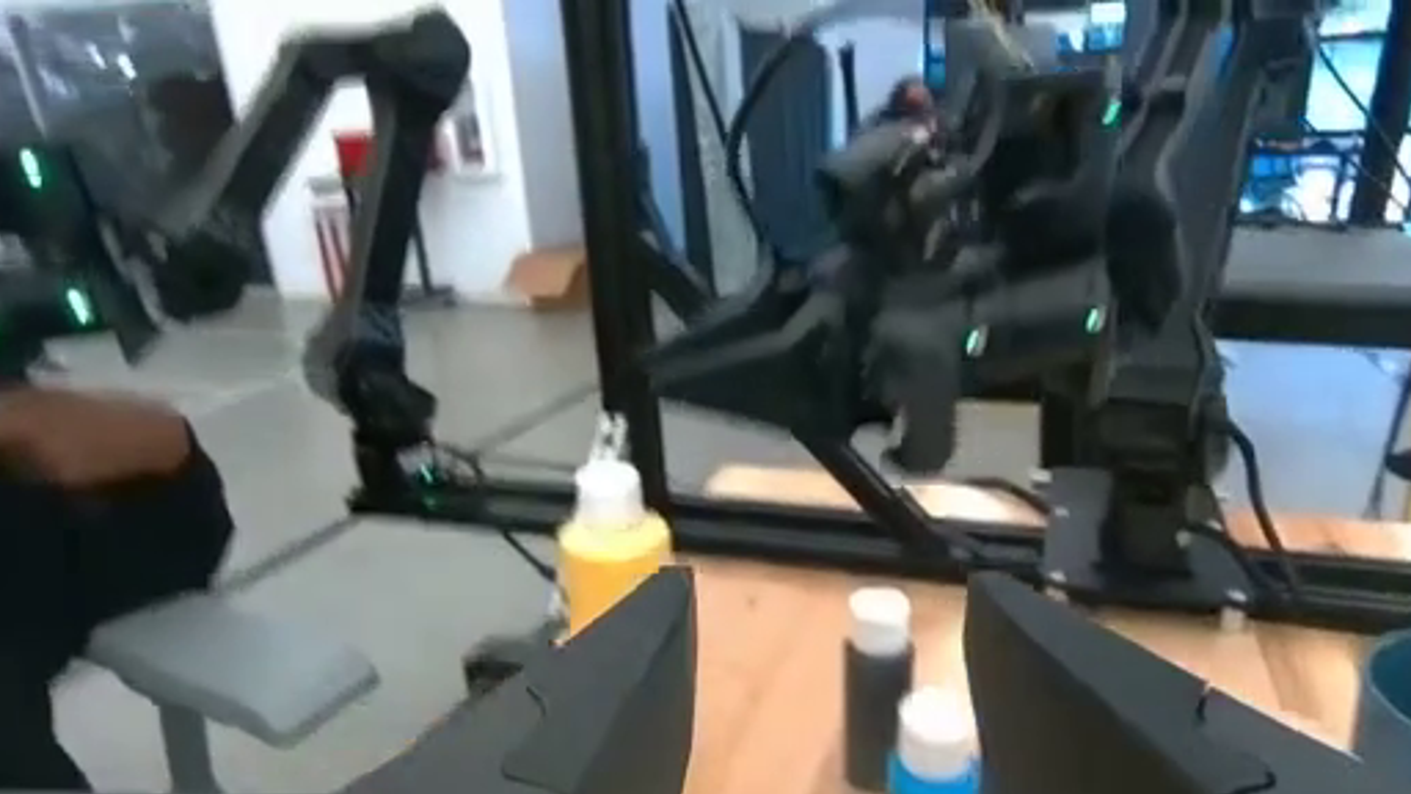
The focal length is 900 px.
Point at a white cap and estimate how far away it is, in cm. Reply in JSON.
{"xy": [938, 729], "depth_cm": 32.8}
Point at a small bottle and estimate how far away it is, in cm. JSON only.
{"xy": [930, 789], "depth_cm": 33.2}
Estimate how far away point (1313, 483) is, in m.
2.727
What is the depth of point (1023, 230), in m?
0.369
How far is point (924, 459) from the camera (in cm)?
31.9
